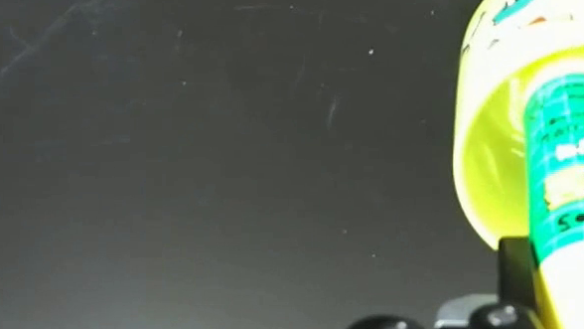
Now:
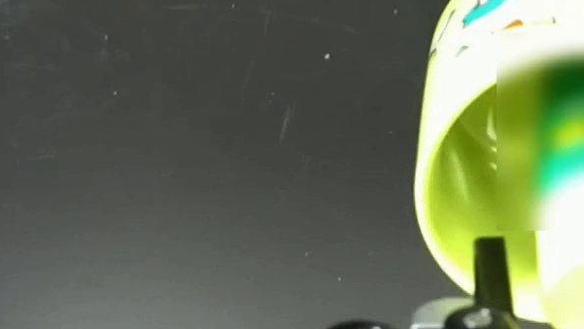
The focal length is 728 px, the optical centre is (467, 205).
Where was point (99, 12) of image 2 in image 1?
[175, 11]
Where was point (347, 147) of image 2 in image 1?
[385, 133]
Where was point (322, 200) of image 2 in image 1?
[361, 181]
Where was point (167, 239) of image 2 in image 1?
[222, 216]
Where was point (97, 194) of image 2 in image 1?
[163, 174]
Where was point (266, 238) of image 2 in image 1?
[310, 216]
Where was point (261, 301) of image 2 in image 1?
[303, 275]
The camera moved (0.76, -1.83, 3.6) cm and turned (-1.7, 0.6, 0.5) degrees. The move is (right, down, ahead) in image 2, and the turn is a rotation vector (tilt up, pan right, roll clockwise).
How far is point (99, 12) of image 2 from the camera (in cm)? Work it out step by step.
Match in image 1: (175, 11)
Lens distortion: small
Corrected for the turn = (175, 11) rotated by (1.7, -0.6, -0.5) degrees = (162, -11)
Shift in x = 162 - 99 = 63 px
Pixels from centre = 162 - 467 = -305 px
Depth = (focal length * move right - pixels from centre * move ahead) / shift = (728 * 0.76 - (-305) * 3.6) / 63 = (553.28 - (-1098)) / 63 = 1651.28 / 63 = 26.2 cm
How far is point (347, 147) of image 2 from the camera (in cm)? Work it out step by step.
Match in image 1: (385, 133)
Lens distortion: small
Corrected for the turn = (385, 133) rotated by (1.7, -0.6, -0.5) degrees = (376, 112)
Shift in y = 112 - 147 = -35 px
Pixels from centre = 112 - 205 = -93 px
Depth = (focal length * move down - pixels from centre * move ahead) / shift = (728 * (-1.83) - (-93) * 3.6) / (-35) = (-1332.24 - (-334.8)) / (-35) = -997.44 / (-35) = 28.5 cm
